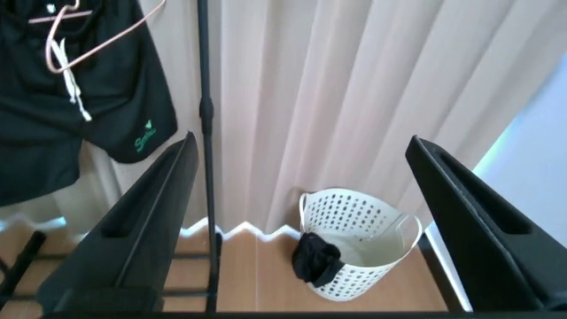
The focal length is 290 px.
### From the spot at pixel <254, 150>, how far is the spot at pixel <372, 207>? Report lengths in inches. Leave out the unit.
23.1

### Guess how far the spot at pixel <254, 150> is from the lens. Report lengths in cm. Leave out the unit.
111.0

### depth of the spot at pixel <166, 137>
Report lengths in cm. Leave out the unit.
91.6

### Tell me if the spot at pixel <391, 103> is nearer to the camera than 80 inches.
Yes

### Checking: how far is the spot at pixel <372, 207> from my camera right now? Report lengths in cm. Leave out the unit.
127.0

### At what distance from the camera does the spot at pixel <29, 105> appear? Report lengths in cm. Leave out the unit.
55.0

